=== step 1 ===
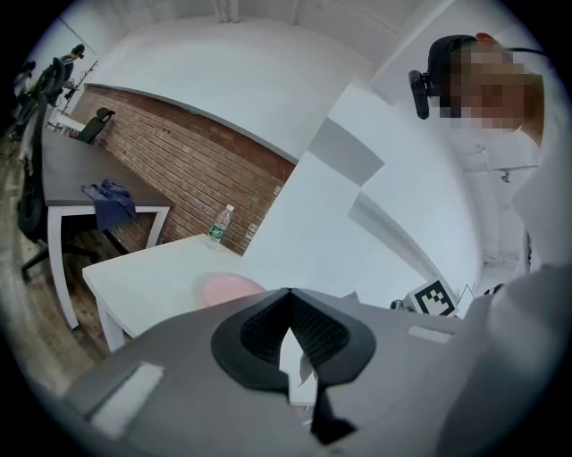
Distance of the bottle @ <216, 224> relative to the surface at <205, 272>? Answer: About 23.7 centimetres apart.
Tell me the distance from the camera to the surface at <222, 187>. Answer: The depth is 86.5 centimetres.
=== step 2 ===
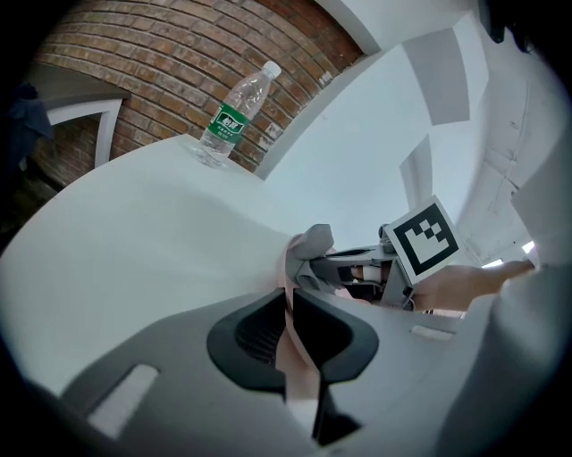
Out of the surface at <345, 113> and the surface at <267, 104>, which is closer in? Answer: Should be the surface at <345, 113>.
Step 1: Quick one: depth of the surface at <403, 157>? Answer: 83.1 centimetres, roughly.
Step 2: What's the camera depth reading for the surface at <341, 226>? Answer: Its depth is about 65.4 centimetres.
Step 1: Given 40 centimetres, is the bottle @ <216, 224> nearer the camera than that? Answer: Nope.
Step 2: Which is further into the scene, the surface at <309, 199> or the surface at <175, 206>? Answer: The surface at <309, 199> is more distant.
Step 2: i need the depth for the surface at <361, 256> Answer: It's about 15.4 centimetres away.
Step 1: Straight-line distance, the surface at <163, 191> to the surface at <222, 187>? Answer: Around 49.7 centimetres, point to point.
